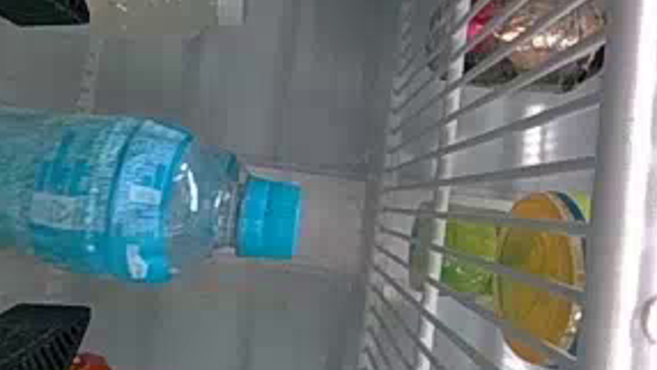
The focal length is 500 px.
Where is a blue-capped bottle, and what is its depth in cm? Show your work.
Location: (97, 191)
Endpoints: (66, 266), (84, 115)
Span in pixels = √((84 − 66)² + (266 − 115)²) = 152 px
True span ≈ 5.6 cm
Depth = focal length × true span / span in pixels = 500 × 5.6 / 152 = 18.4 cm
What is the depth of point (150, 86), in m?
0.472
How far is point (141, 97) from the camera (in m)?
0.472
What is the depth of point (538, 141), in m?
0.463
